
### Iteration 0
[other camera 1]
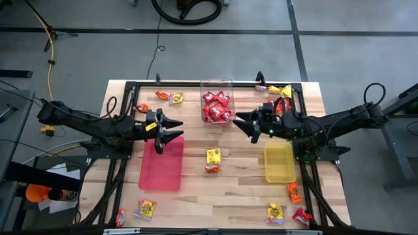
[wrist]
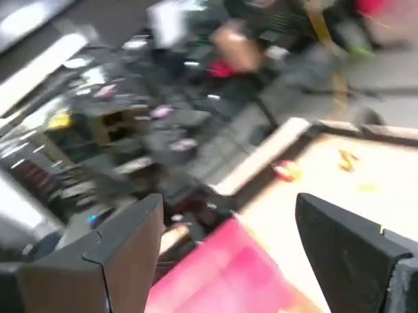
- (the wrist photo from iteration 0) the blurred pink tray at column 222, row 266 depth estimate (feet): 2

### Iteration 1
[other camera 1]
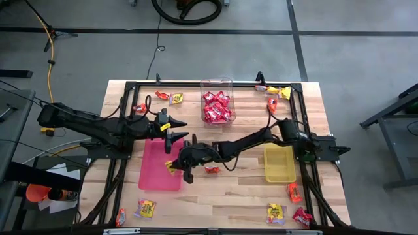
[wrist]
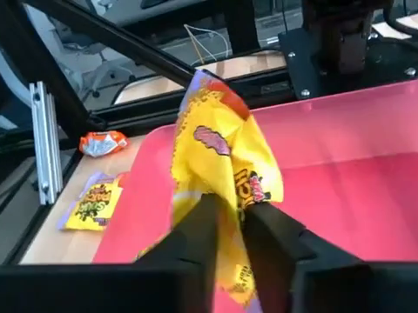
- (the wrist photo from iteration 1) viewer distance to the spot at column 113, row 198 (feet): 1
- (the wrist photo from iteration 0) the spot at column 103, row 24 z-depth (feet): 10
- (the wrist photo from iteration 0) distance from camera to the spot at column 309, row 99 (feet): 10
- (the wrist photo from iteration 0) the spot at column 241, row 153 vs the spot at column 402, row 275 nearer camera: spot at column 402, row 275
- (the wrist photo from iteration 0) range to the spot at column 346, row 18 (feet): 10
